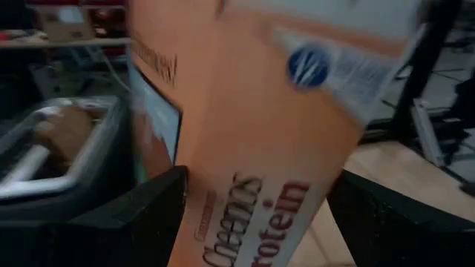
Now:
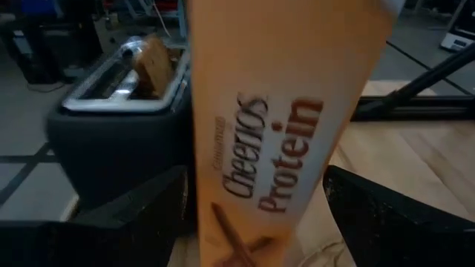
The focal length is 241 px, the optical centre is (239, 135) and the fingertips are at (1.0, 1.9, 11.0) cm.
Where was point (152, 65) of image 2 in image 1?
[64, 134]
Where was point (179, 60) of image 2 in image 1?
[101, 120]
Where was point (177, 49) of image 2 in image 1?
[99, 109]
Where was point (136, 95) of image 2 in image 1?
[46, 170]
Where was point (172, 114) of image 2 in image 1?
[84, 188]
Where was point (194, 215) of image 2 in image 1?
out of view
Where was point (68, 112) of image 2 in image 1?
out of view
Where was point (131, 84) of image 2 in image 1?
[35, 162]
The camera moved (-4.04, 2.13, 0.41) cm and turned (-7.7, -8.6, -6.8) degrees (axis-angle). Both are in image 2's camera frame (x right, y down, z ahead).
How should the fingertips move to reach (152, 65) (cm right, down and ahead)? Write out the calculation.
In image 1: (64, 134)
Lens distortion: small
Without the rotation = (64, 134) rotated by (7.7, 8.6, 6.8) degrees = (115, 86)
Disparity in x = 115 - 152 = -37 px
Pixels from centre = 115 - 239 = -124 px
Depth = (focal length · move right - pixels from centre · move ahead) / disparity = (241 · (-4.04) - (-124) · 0.41) / (-37) = (-973.64 - (-50.84)) / (-37) = -922.8 / (-37) = 24.9 cm
Right of the camera = (x - centre x) · depth / focal length = (152 - 239) · 24.9 / 241 = -9.0 cm
Down from the camera = (y - centre y) · depth / focal length = (65 - 135) · 24.9 / 241 = -7.2 cm
From the fingertips = (right, down, depth) - fingertips = (-9.0, -7.2, 24.9) - (1.0, 1.9, 11.0) = (-10.0, -9.1, 13.9) cm
Between the fingers? no
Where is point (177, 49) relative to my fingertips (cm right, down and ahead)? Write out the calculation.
In image 1: (99, 109)
Lens distortion: small
Without the rotation = (99, 109) rotated by (7.7, 8.6, 6.8) degrees = (146, 65)
Disparity in x = 146 - 177 = -31 px
Pixels from centre = 146 - 239 = -93 px
Depth = (focal length · move right - pixels from centre · move ahead) / disparity = (241 · (-4.04) - (-93) · 0.41) / (-31) = (-973.64 - (-38.13)) / (-31) = -935.51 / (-31) = 30.2 cm
Right of the camera = (x - centre x) · depth / focal length = (177 - 239) · 30.2 / 241 = -7.8 cm
Down from the camera = (y - centre y) · depth / focal length = (49 - 135) · 30.2 / 241 = -10.8 cm
From the fingertips = (right, down, depth) - fingertips = (-7.8, -10.8, 30.2) - (1.0, 1.9, 11.0) = (-8.8, -12.7, 19.2) cm
Between the fingers? no
